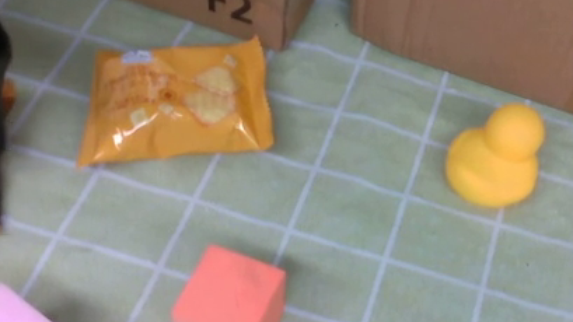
**Question:** Does hugging the left side of the frame give more or less clearance from the orange pack at column 163, row 102 than hugging the right side?
(a) more
(b) less
**Answer:** (b)

**Question:** Which way, left or right in the image, would the yellow duck at column 493, row 158 be shoved if the orange pack at column 163, row 102 were pushed straight into it?
(a) right
(b) left
**Answer:** (a)

